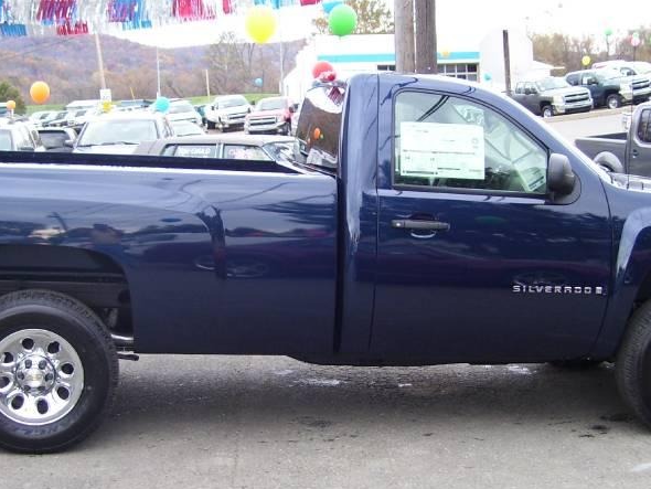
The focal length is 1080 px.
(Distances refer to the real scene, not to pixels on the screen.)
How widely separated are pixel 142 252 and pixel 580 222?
7.86 feet

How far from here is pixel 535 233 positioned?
5.97m

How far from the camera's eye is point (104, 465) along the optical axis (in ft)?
18.5

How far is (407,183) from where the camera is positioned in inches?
235

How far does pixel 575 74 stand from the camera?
45515 mm

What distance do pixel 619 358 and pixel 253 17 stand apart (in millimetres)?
12947

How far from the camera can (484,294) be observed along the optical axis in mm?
5956

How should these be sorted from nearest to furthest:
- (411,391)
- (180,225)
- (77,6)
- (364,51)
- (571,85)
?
(180,225), (411,391), (77,6), (571,85), (364,51)

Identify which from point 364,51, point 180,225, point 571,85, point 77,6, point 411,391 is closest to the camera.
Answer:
point 180,225

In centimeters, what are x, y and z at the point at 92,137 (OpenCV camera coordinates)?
(-388, -178, 1799)

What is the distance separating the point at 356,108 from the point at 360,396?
1.99 metres

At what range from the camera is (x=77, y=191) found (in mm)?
5700

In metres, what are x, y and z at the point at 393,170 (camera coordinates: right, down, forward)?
(0.37, -0.40, 5.96)

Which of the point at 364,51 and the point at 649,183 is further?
the point at 364,51

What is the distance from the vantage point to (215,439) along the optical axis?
608 cm

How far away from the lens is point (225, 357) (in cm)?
816

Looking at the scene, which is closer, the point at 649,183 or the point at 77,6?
the point at 649,183

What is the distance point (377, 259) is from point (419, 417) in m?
1.20

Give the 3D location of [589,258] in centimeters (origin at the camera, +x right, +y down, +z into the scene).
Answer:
(146, 8, 602)

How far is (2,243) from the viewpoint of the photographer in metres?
5.66

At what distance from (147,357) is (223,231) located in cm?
260

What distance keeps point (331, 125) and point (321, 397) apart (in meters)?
1.78

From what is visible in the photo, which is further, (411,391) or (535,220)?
(411,391)
